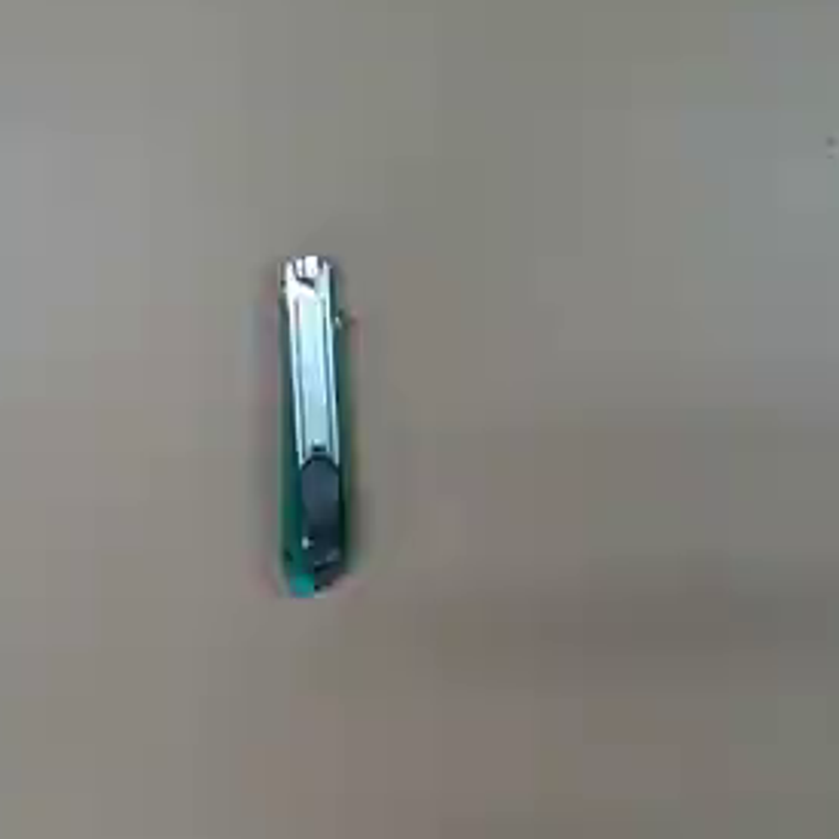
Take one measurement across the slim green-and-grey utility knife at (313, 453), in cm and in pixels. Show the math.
True size ≈ 17.0 cm
Edge pixels: (308, 257), (318, 589)
Size in the image = √((318 - 308)² + (589 - 257)²) = 332 px
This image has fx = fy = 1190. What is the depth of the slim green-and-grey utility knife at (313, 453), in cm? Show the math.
Distance from the camera = focal length · true size / size in the image = 1190 · 17.0 / 332 = 60.9 cm
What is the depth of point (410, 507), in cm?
62.3
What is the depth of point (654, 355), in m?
0.602
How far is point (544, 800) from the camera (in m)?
0.653
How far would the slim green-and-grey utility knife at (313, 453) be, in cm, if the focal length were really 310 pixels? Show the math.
Distance from the camera = focal length · true size / size in the image = 310 · 17.0 / 332 = 15.9 cm
